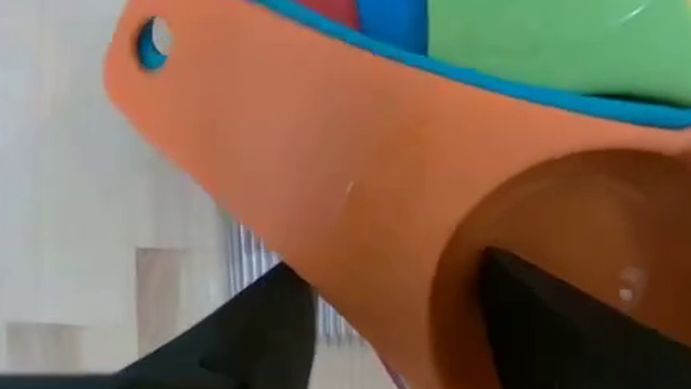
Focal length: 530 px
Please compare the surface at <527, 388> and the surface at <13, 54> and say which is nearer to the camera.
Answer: The surface at <527, 388>.
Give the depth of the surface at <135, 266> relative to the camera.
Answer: 16.4 centimeters.
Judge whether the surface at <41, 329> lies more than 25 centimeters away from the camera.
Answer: No.
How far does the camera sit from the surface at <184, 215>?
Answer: 16.0 centimeters.
